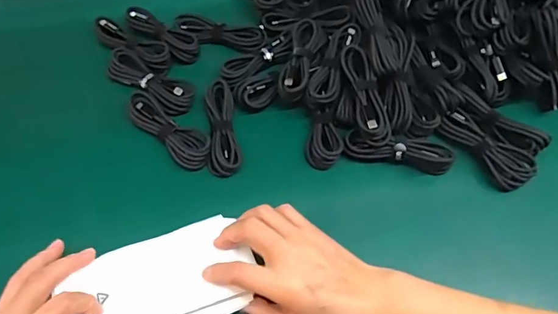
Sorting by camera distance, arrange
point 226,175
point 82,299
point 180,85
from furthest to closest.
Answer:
point 180,85 > point 226,175 > point 82,299

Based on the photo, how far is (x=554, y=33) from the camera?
482 mm

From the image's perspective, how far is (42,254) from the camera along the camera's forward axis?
34.8cm

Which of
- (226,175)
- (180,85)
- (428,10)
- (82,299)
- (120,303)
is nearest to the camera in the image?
(82,299)

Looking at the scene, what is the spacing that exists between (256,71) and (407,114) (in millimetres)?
170

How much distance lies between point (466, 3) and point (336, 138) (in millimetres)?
215

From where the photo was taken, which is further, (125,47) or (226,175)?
(125,47)

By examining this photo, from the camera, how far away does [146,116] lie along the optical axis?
0.46 m

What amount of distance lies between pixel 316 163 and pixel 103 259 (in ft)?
0.76

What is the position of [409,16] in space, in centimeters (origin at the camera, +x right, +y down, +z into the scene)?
(15.2, -16.5, 54.2)

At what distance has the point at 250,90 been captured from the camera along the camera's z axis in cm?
48.1

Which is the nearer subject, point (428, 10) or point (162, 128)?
point (162, 128)

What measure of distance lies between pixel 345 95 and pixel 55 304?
1.134ft

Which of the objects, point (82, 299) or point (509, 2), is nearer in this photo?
point (82, 299)

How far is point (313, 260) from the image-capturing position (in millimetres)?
337

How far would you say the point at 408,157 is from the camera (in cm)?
46.4

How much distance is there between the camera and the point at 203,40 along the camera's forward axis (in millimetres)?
523

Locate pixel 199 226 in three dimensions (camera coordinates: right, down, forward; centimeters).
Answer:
(-7.5, 6.4, 39.5)

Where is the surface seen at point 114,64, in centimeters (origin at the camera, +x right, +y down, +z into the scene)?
(-19.0, -10.7, 48.6)

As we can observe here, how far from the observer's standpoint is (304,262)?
33.3cm

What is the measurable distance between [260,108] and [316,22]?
0.405 feet

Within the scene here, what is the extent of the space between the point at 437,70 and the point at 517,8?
0.11 meters

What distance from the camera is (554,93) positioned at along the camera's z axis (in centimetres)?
50.8
